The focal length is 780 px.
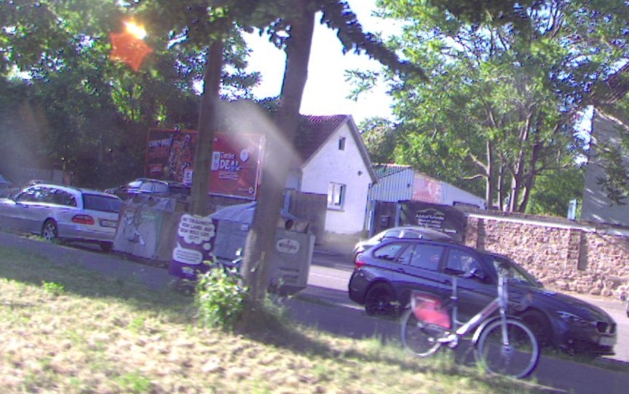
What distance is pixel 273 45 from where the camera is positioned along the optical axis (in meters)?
8.66

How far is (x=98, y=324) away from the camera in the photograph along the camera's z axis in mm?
8036

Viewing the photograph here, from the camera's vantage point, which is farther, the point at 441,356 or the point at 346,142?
the point at 346,142

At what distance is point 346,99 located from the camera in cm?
2758

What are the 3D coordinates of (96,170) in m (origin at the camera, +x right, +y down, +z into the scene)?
(-10.78, -1.19, 41.67)

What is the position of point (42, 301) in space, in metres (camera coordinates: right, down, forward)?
(-2.96, 1.13, 9.15)

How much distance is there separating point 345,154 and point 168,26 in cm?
2940

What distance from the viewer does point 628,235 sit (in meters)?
22.8

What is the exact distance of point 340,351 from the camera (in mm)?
7974

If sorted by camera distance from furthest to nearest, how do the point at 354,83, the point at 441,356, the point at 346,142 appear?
the point at 346,142 > the point at 354,83 > the point at 441,356

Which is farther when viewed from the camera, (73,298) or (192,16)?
(73,298)

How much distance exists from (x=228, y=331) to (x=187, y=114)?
33.4 metres

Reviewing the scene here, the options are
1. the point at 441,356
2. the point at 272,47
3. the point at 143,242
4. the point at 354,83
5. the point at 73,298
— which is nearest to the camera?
the point at 441,356

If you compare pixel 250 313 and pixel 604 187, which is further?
pixel 604 187

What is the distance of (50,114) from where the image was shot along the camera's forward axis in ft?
143

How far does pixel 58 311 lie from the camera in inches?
335

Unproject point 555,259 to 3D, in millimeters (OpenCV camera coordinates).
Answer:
(7828, 1935, 24425)

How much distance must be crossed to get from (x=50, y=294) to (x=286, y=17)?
16.7ft

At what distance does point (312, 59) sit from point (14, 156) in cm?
4333

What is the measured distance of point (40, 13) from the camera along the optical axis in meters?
8.56

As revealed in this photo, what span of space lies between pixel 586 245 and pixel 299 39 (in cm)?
1815

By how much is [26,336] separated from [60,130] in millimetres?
31091

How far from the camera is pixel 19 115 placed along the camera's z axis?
120 ft
